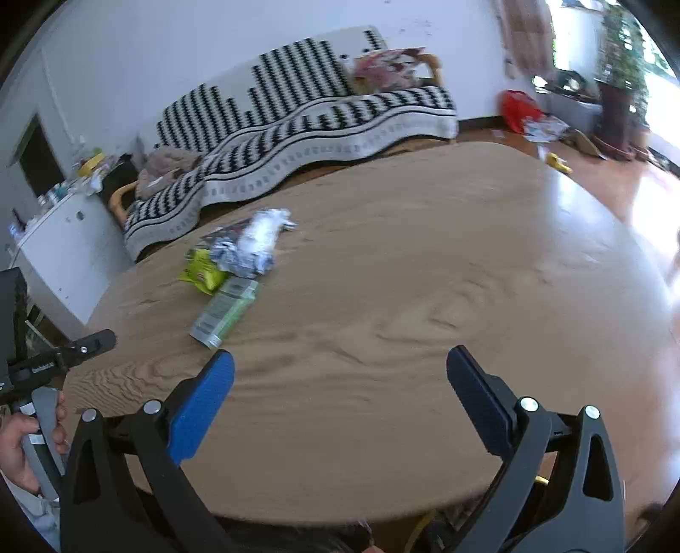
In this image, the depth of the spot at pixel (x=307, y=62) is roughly 42 in.
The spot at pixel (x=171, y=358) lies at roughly 11 in from the camera.
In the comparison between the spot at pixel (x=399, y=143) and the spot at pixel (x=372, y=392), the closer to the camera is the spot at pixel (x=372, y=392).
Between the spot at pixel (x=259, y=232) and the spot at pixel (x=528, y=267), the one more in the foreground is the spot at pixel (x=528, y=267).
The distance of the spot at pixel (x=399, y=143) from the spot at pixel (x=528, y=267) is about 34 in.
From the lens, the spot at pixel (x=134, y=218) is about 37 in away.
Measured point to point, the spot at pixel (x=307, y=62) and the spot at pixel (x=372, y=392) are 62 in apart.
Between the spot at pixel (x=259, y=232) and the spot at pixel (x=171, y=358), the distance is 9 in.
